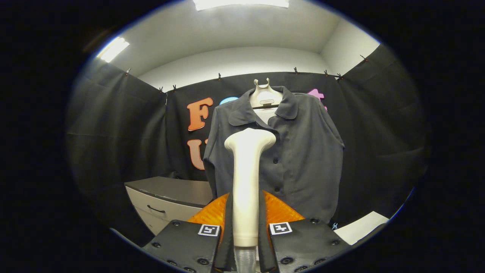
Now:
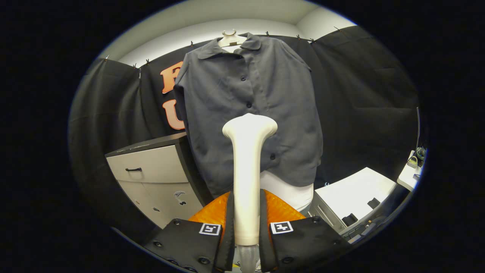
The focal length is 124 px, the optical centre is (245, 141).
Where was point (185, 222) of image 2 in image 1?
on the gripper
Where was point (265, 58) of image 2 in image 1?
[301, 133]
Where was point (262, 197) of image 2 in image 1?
on the gripper
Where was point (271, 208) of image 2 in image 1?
on the gripper
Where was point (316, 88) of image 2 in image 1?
[341, 138]
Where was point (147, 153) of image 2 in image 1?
[172, 207]
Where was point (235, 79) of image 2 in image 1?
[267, 160]
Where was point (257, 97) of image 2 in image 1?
[286, 182]
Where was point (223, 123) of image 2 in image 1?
hidden
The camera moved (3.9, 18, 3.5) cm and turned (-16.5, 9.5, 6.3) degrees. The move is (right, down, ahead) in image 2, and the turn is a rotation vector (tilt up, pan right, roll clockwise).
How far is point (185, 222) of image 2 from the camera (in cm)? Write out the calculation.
Match in image 1: it moves with the camera, so can't triangulate
Estimated depth ≈ 6.3 cm
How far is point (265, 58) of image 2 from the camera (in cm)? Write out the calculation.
Match in image 1: (301, 133)
Lens distortion: too large to triangulate
Estimated depth ≈ 34.1 cm
